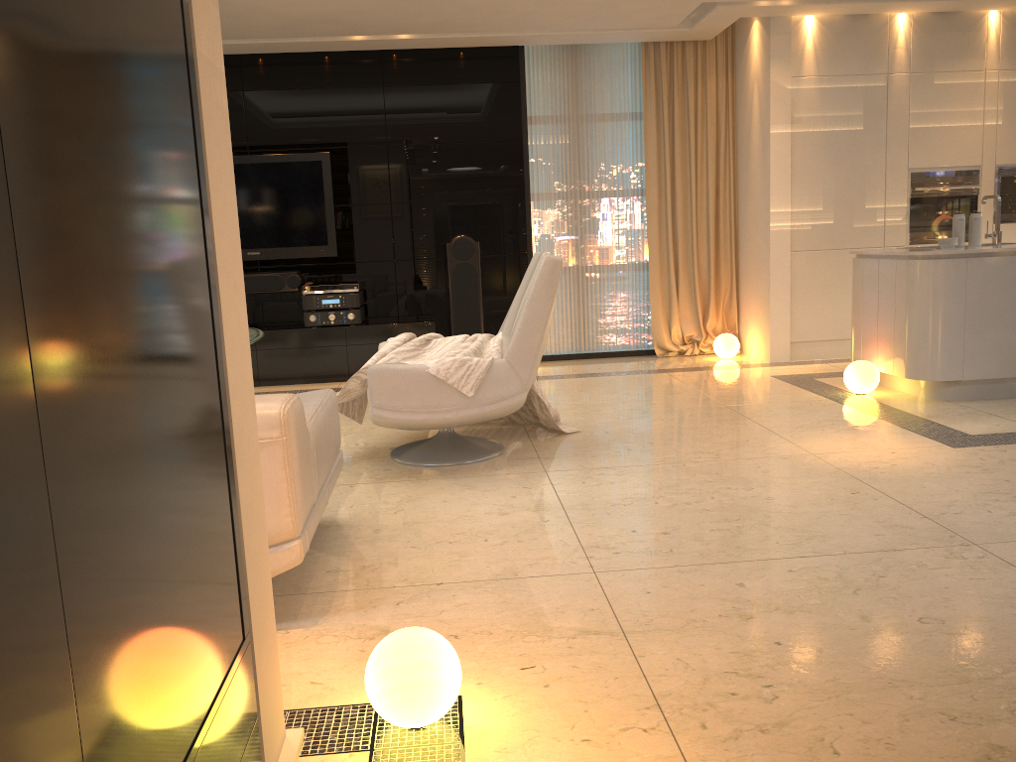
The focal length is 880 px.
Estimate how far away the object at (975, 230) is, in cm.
539.8
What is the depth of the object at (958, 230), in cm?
539.1
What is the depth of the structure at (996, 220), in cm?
547.5
